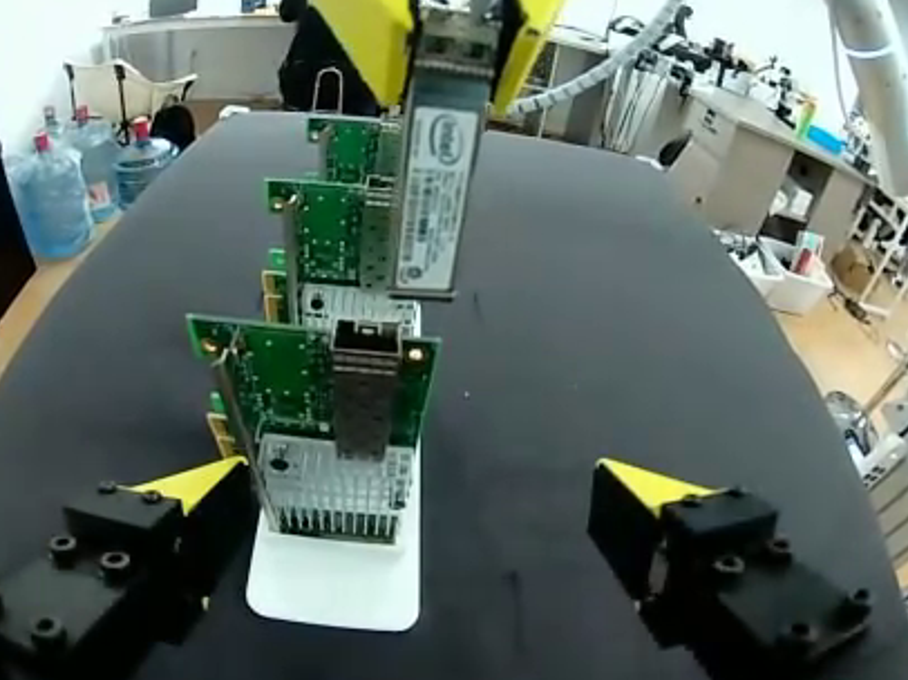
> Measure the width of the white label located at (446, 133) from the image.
about 1.1 centimeters
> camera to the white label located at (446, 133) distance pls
about 7.8 centimeters
